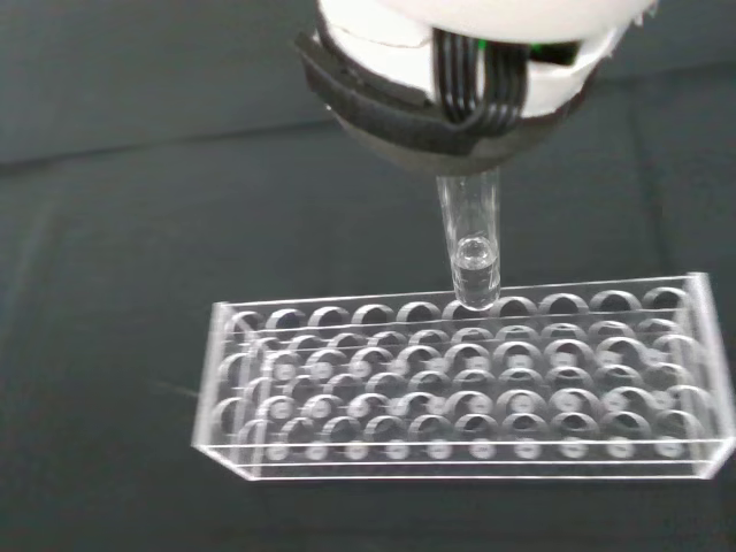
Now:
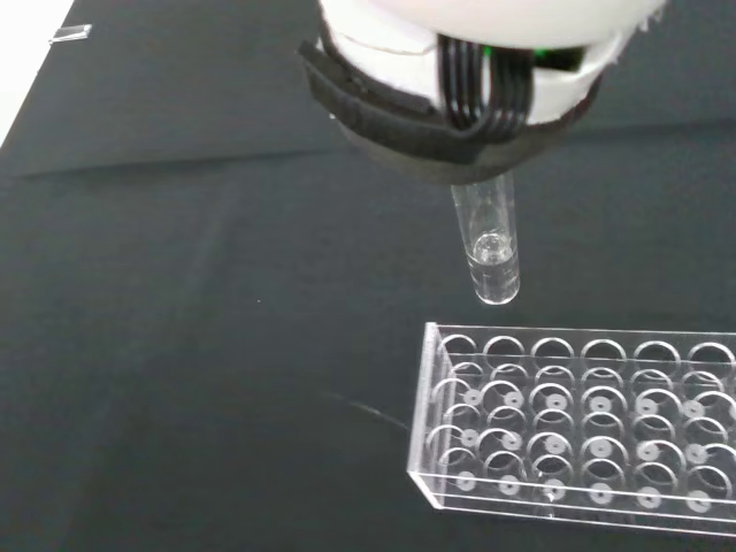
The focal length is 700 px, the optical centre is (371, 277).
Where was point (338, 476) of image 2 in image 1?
[152, 460]
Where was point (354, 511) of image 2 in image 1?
[166, 491]
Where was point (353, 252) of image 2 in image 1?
[172, 242]
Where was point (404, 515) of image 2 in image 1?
[213, 490]
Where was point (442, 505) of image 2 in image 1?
[247, 476]
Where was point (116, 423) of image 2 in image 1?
out of view
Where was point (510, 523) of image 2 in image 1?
[309, 486]
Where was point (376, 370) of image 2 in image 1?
[191, 355]
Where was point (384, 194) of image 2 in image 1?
[203, 184]
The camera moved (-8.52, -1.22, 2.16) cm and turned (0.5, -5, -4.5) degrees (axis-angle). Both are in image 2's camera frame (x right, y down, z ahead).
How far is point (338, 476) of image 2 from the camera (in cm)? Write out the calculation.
Same point in image 1: (152, 460)
Lens distortion: small
With the camera's turn undone = (152, 460) rotated by (-0.5, 5, 4.5) degrees = (204, 447)
Shift in x = 204 - 338 = -134 px
Pixels from centre = 204 - 371 = -167 px
Depth = (focal length * move right - pixels from centre * move ahead) / shift = (700 * (-8.52) - (-167) * 2.16) / (-134) = (-5964 - (-360.72)) / (-134) = -5603.28 / (-134) = 41.8 cm
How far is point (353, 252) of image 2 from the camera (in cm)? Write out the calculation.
Same point in image 1: (172, 242)
Lens distortion: small
With the camera's turn undone = (172, 242) rotated by (-0.5, 5, 4.5) degrees = (240, 236)
Shift in x = 240 - 353 = -113 px
Pixels from centre = 240 - 371 = -131 px
Depth = (focal length * move right - pixels from centre * move ahead) / shift = (700 * (-8.52) - (-131) * 2.16) / (-113) = (-5964 - (-282.96)) / (-113) = -5681.04 / (-113) = 50.3 cm
